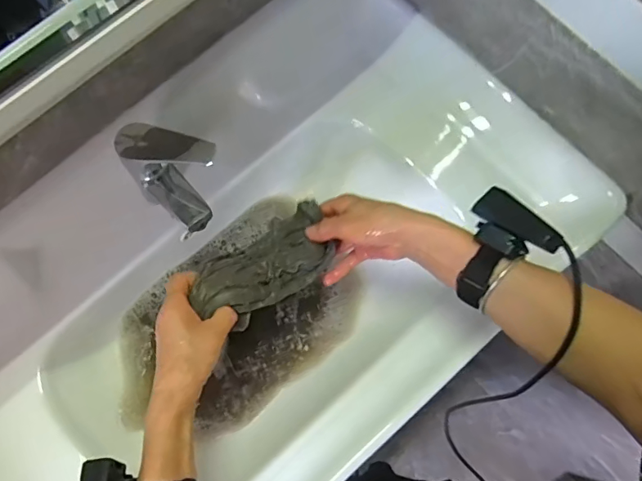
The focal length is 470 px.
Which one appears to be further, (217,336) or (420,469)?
(420,469)

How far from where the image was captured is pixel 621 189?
64.6cm

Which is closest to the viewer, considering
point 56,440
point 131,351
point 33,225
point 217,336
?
point 217,336

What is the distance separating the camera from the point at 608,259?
0.752m

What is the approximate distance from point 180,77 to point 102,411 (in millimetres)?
445

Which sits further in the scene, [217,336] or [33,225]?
[33,225]

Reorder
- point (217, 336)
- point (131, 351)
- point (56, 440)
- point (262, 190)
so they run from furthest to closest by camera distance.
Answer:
point (262, 190) > point (131, 351) > point (56, 440) > point (217, 336)

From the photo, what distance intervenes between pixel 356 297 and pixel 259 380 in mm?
181

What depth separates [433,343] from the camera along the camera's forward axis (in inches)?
21.98

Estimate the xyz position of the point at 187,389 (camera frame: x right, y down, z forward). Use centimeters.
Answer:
(-11.6, 12.9, 38.3)

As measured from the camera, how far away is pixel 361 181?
2.221 ft

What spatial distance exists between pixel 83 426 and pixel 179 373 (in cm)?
23.9

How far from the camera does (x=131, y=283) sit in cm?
62.8

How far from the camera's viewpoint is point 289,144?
695mm

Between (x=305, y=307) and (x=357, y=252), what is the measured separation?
16.7 cm

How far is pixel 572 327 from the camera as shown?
1.298ft

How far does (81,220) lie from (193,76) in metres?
0.238

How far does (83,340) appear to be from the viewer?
1.875 ft

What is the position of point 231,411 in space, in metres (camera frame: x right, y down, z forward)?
(-0.123, 0.231, 0.603)

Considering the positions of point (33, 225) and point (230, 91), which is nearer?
point (33, 225)

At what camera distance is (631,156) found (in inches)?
24.21

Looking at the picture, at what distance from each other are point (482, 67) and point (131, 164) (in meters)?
0.457

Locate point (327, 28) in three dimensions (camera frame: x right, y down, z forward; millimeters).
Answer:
(2, -272, 652)
